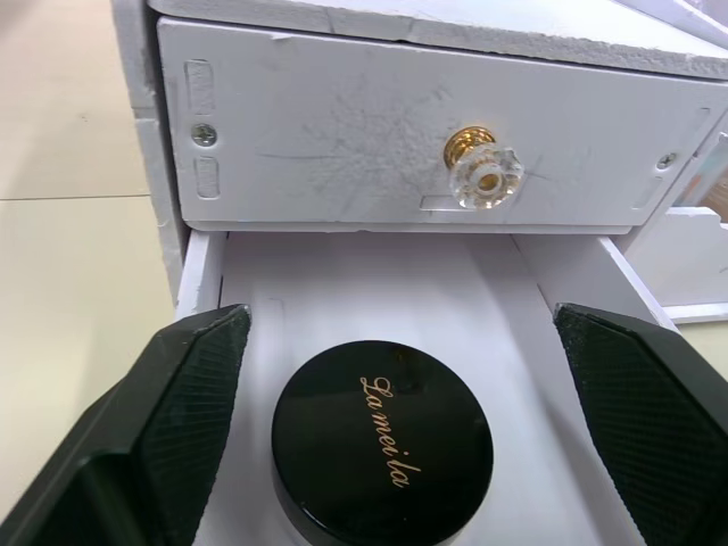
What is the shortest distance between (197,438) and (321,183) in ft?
0.224

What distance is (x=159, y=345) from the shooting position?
0.066 metres

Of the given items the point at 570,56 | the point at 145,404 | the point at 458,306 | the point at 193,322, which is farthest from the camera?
the point at 458,306

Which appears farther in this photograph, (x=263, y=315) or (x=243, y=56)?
(x=263, y=315)

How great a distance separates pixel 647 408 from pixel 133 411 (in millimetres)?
70

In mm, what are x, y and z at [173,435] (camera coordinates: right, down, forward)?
(-24, 22, 58)

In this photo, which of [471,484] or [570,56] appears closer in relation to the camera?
[471,484]

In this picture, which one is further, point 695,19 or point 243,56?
point 695,19

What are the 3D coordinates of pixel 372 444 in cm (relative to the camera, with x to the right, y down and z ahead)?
(0.2, 3.2, 8.3)

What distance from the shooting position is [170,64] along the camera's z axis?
0.089 m

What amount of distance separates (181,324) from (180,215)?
5.1 centimetres

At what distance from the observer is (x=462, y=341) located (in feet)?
0.513

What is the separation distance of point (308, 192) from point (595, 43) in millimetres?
77

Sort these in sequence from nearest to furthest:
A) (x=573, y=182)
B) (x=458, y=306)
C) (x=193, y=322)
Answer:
1. (x=193, y=322)
2. (x=573, y=182)
3. (x=458, y=306)

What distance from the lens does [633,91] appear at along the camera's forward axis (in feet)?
0.374

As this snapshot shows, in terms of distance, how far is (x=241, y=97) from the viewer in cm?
9.5

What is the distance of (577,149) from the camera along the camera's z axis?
0.122 metres

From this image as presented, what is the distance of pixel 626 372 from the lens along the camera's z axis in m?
0.070

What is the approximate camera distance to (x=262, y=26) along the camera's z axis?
0.291 ft

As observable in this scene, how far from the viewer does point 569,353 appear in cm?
8.8

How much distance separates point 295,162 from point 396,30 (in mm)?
37

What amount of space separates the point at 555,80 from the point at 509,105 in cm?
1.2

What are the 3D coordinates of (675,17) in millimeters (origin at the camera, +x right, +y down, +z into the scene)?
(98, -79, 138)
